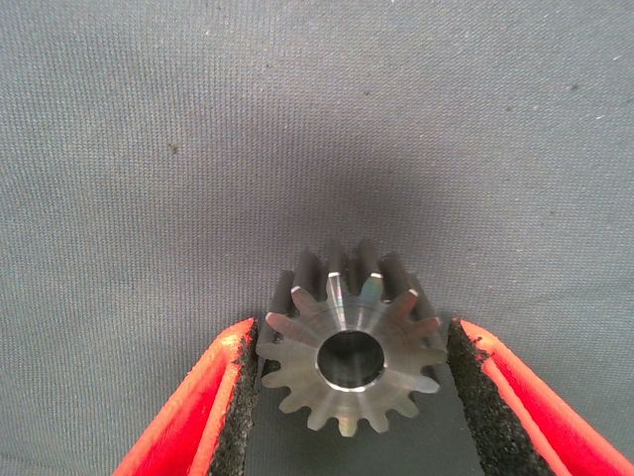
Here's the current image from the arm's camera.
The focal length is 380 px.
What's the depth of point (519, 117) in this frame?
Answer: 9.1 cm
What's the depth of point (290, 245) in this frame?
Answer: 10.0 cm
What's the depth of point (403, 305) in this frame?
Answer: 7.8 cm
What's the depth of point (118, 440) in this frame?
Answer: 11.9 cm
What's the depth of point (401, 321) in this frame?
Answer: 7.9 cm
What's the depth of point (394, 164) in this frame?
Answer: 9.3 cm
